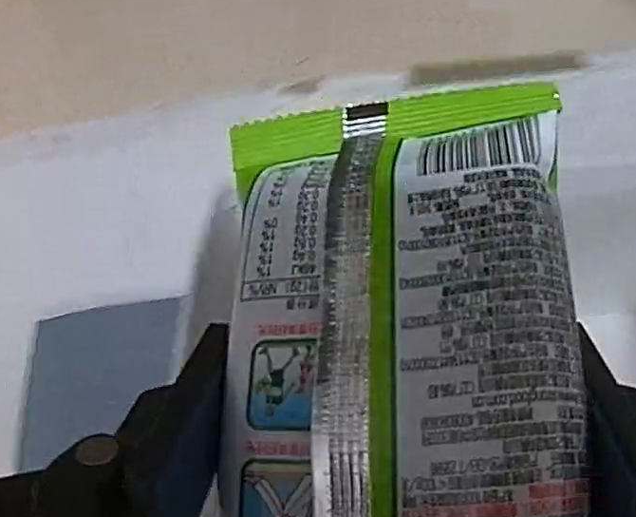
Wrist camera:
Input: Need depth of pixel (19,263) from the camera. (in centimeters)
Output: 29.7cm
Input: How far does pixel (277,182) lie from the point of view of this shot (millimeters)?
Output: 124mm
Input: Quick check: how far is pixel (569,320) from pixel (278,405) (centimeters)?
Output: 5.2cm
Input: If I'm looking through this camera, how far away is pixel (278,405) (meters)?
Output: 0.100m
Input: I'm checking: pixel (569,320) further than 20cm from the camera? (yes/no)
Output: no
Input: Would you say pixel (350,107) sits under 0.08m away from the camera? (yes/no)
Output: no
